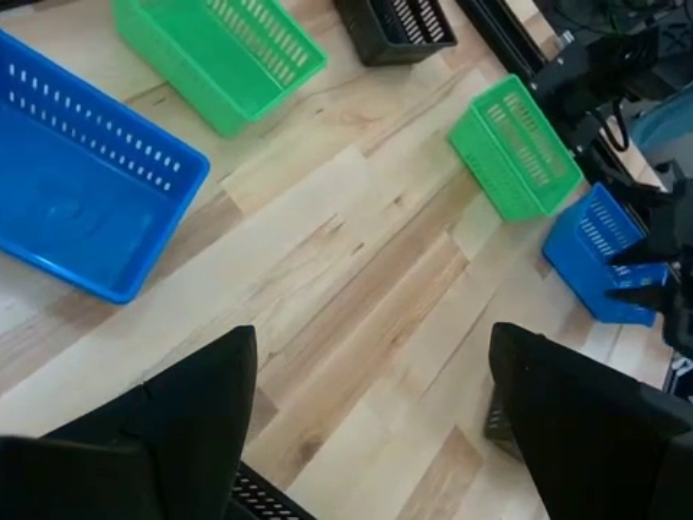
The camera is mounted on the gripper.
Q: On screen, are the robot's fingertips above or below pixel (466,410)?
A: Above
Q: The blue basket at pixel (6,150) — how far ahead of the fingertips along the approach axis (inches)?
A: 8.9 inches
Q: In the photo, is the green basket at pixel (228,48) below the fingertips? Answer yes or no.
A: No
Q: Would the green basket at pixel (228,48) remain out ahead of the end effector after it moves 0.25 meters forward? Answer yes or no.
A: Yes
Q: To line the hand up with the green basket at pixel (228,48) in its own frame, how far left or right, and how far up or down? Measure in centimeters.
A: Left by 10.7 centimeters, up by 9.7 centimeters
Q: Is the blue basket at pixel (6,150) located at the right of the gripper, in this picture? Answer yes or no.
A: No
